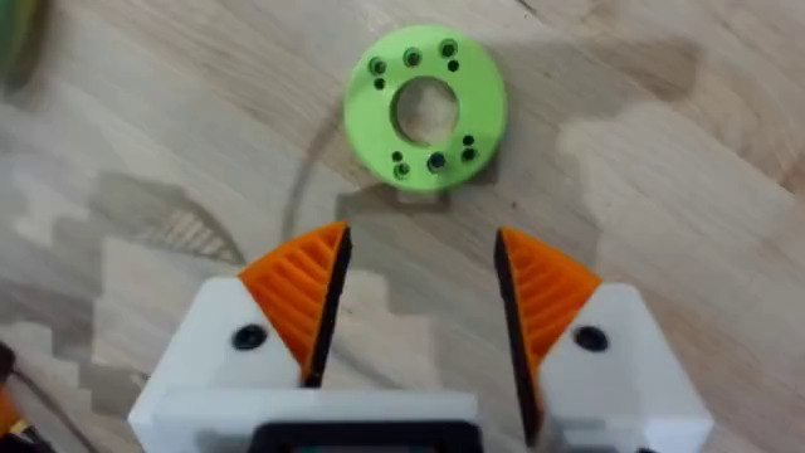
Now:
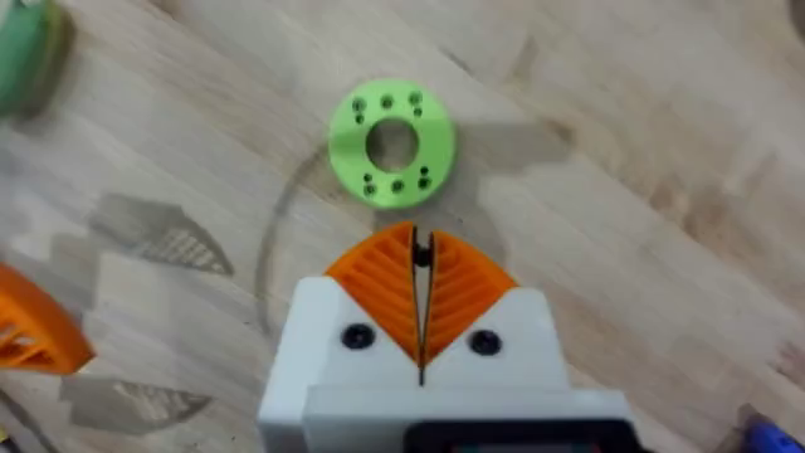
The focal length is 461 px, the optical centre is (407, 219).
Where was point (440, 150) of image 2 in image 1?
[489, 113]
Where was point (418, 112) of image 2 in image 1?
[454, 67]
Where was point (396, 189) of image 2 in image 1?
[435, 166]
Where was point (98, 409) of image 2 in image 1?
[118, 401]
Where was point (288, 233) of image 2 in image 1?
[305, 218]
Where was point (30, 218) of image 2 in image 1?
[31, 199]
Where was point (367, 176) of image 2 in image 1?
[397, 154]
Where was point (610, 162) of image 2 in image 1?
[726, 127]
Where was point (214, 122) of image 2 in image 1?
[214, 86]
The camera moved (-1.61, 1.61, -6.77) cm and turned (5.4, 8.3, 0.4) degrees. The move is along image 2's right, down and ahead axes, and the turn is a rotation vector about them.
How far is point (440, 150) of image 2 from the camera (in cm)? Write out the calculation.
Match in image 1: (489, 113)
Lens distortion: small
Without the rotation = (489, 113) rotated by (-5.4, -8.3, -0.4) degrees = (420, 159)
Shift in x = 420 − 440 = -20 px
Pixels from centre = 420 − 407 = 13 px
Depth = (focal length × move right − pixels from centre × move ahead) / shift = (461 × (-1.61) − 13 × (-6.77)) / (-20) = (-742.21 − (-88.01)) / (-20) = -654.2 / (-20) = 32.7 cm
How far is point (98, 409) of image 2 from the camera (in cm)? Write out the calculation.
Match in image 1: (118, 401)
Lens distortion: small
Without the rotation = (118, 401) rotated by (-5.4, -8.3, -0.4) degrees = (-1, 481)
Shift in x = -1 − 98 = -99 px
Pixels from centre = -1 − 407 = -408 px
Depth = (focal length × move right − pixels from centre × move ahead) / shift = (461 × (-1.61) − (-408) × (-6.77)) / (-99) = (-742.21 − 2762.16) / (-99) = -3504.37 / (-99) = 35.4 cm
